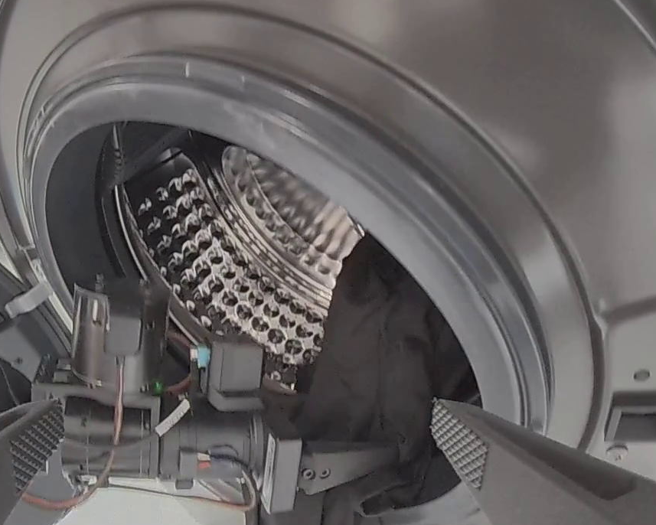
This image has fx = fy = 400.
i need the depth for the point at (x=402, y=171) 0.103 meters
Distance of the point at (x=370, y=200) from the lens? 0.109 meters
What is the depth value of the point at (x=503, y=148)? 0.091 meters
need distance the point at (x=402, y=171) to the point at (x=370, y=200) 0.012 meters
How far off is the point at (x=394, y=513) from the point at (x=483, y=62)? 0.247 meters
Need to know if the point at (x=394, y=513) is further from the camera than the point at (x=468, y=115). yes
